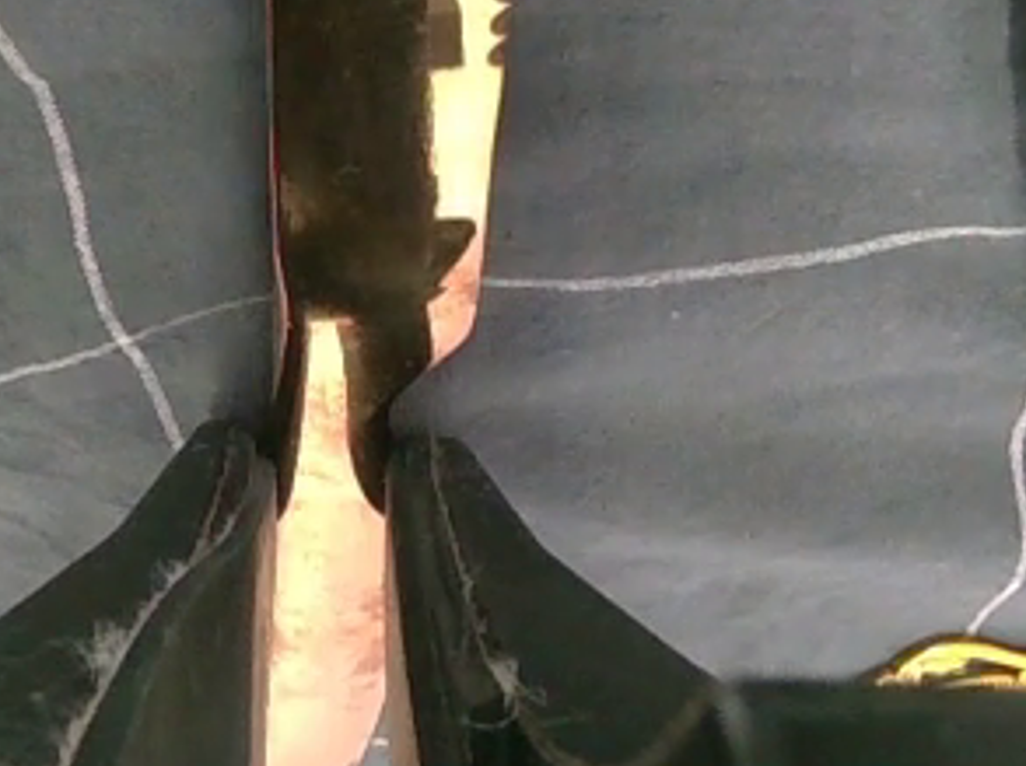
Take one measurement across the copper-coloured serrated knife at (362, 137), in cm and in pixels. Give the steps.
Actual size ≈ 1.8 cm
Opposite edges: (274, 137), (491, 138)
Size in pixels = √((491 − 274)² + (138 − 137)²) = 217 px
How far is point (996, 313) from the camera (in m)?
0.141
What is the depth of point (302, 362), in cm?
13.1
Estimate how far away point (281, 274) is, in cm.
12.6
